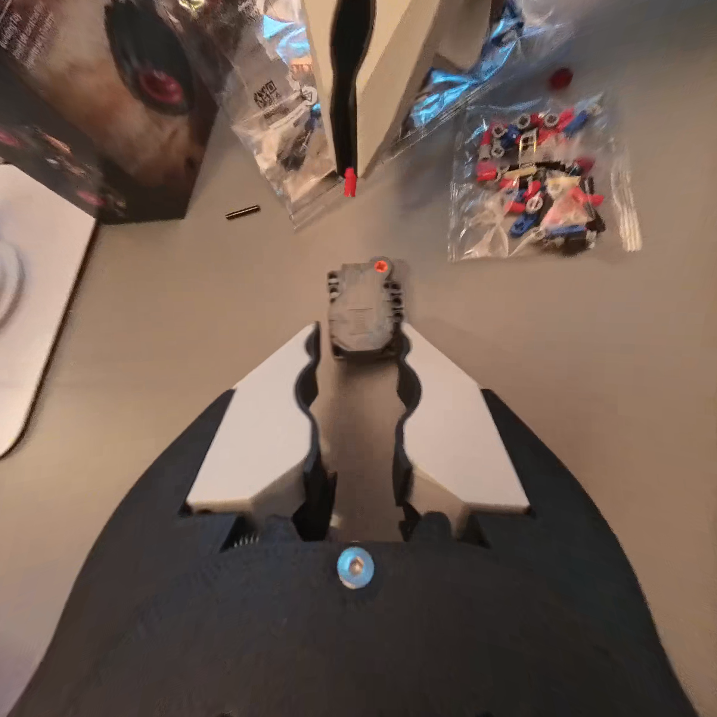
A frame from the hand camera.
What's the camera depth reading for pixel 367,200 in mm? Return JSON.
Answer: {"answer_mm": 188}
how far is it pixel 552,206 to pixel 637,99
Use mm. Return JSON.
Answer: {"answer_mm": 83}
distance camera pixel 358,383
Use mm. Return JSON.
Answer: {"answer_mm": 166}
What's the range from the camera to pixel 212,33 in mm? Return JSON.
Answer: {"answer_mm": 174}
